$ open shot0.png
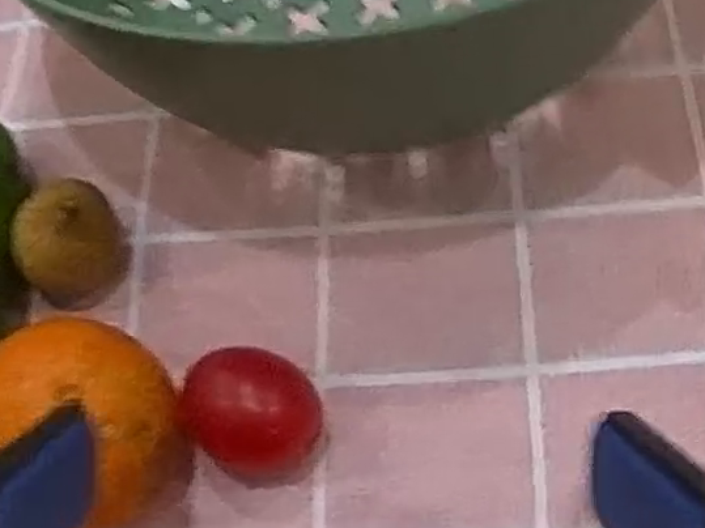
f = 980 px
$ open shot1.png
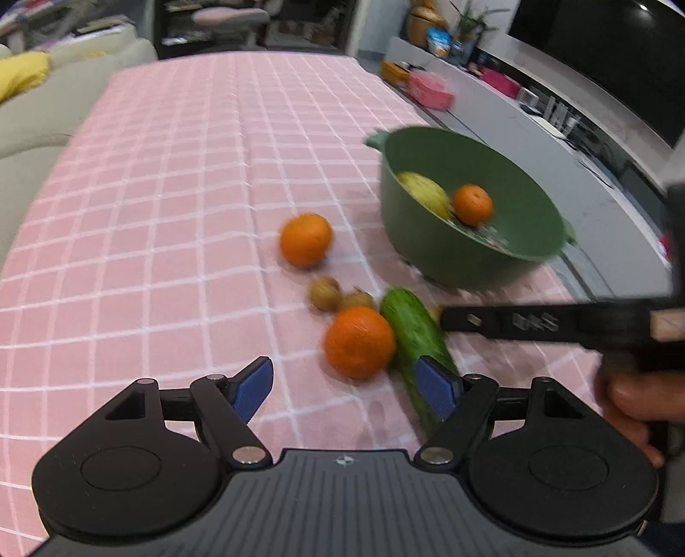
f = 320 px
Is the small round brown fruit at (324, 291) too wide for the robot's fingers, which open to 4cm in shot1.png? No
